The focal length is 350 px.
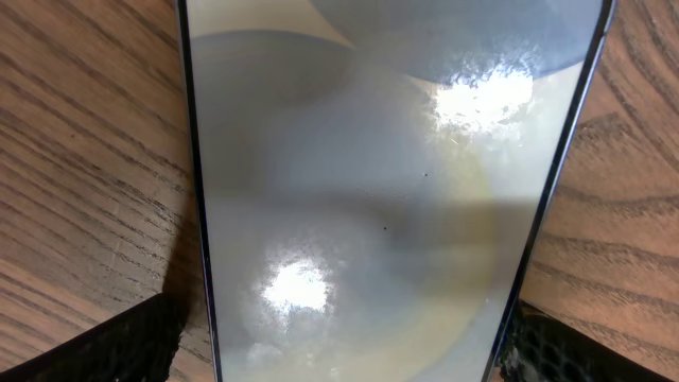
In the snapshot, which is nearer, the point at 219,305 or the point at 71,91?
the point at 71,91

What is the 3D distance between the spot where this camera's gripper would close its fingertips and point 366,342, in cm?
1.3

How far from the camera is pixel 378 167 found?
79 mm

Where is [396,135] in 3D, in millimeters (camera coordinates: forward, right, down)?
(76, 12, -12)

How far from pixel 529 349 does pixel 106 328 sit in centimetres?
9.5

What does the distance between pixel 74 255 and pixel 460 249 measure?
0.101 metres

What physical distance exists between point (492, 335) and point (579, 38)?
0.078 meters

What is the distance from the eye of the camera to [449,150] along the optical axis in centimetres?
7.7

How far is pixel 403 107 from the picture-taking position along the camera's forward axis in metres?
0.074

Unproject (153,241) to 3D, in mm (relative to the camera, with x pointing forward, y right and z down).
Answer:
(89, -49, 13)

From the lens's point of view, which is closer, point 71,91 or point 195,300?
point 71,91

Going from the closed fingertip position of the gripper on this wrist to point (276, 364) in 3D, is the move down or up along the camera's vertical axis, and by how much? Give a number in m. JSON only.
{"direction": "down", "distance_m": 0.018}

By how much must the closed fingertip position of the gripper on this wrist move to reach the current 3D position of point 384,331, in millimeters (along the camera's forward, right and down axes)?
(2, 13, 6)

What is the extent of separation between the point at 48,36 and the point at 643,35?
0.398 ft

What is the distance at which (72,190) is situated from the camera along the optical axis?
83mm

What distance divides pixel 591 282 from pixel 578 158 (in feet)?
0.122

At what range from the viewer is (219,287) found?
0.304 feet

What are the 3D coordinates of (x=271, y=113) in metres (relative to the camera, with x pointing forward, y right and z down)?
(0.074, -0.015, -0.017)

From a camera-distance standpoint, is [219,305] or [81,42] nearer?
[81,42]

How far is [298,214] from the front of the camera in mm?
84

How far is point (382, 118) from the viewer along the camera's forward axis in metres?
0.074

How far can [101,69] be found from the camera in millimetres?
72

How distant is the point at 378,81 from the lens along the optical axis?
2.82 inches

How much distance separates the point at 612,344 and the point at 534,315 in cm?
4.4

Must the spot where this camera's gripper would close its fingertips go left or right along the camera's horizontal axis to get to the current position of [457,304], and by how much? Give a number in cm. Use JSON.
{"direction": "right", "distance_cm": 3.3}
